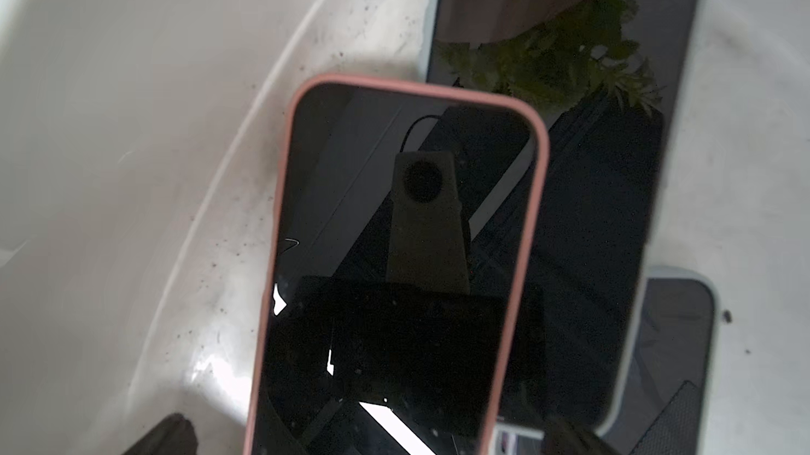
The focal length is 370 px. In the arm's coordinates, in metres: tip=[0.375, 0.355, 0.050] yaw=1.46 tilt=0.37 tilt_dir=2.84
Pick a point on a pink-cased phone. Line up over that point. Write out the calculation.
Pink-cased phone: pixel (395, 313)
Where the gripper would land: (367, 392)
Offset right in the image ≈ 0.008 m
Offset up in the image ≈ 0.023 m
Image right, in the arm's axes = (cos(yaw), sin(yaw)) = (cos(1.46), sin(1.46)) = (0.111, 0.994)
Image up, in the arm's axes = (-sin(yaw), cos(yaw)) = (-0.994, 0.111)
Move = offset right * image right + offset up * image up = 0.008 * (0.111, 0.994) + 0.023 * (-0.994, 0.111) = (-0.022, 0.011) m
Goal = tip + move = (0.375, 0.355) + (-0.022, 0.011) = (0.353, 0.366) m
Distance to move = sqrt((-0.022)^2 + 0.011^2) = 0.025 m
Lined up before the move (within 0.02 m)? 0.025 >= 0.02, so no
